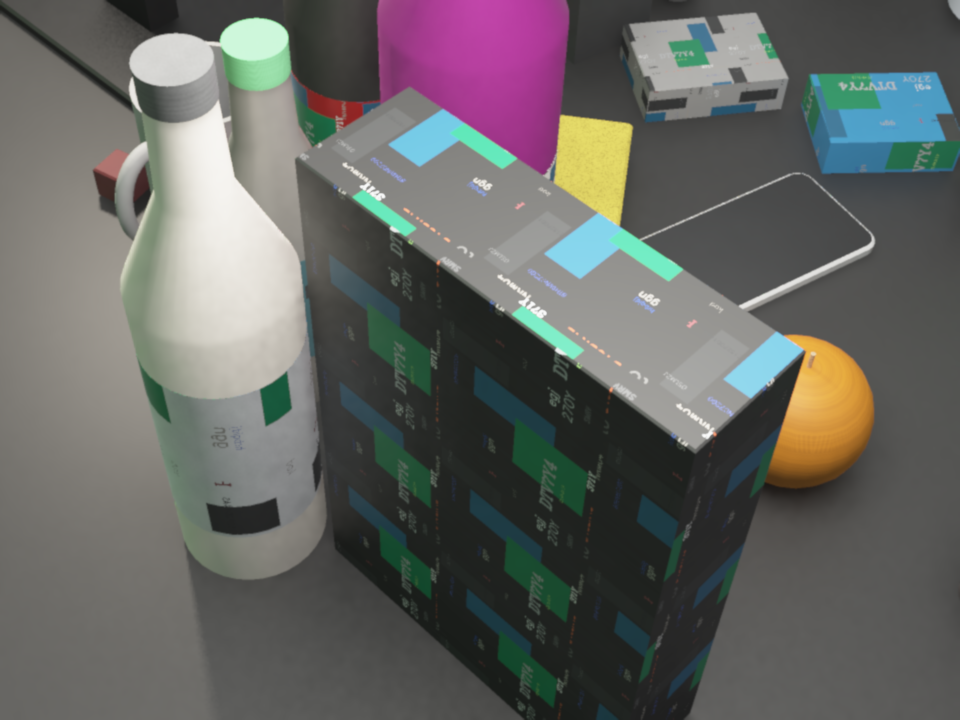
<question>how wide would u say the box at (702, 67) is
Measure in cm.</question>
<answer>10.3</answer>
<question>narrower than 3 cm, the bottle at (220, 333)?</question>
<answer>no</answer>
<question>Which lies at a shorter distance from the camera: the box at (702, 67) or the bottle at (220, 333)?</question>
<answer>bottle</answer>
